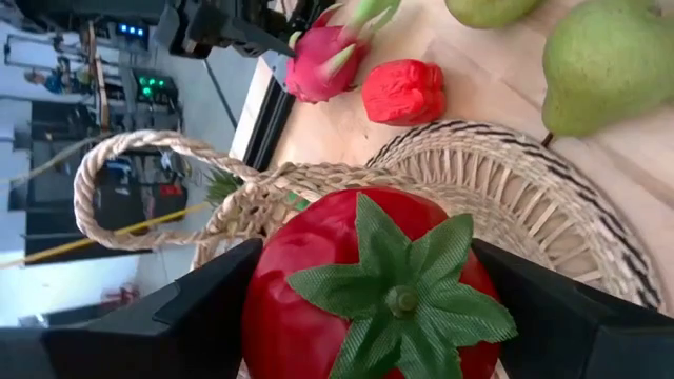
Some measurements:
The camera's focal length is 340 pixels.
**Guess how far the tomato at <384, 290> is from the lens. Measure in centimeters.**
About 7.3 cm from the camera.

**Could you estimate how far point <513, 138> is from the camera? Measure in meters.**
It's about 0.306 m away.

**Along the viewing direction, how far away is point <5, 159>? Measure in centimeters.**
It's roughly 370.9 cm from the lens.

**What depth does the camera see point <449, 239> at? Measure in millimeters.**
77 mm, roughly.

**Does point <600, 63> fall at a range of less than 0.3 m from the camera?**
Yes

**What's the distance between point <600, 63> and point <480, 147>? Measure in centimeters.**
Around 13.6 cm, point to point.

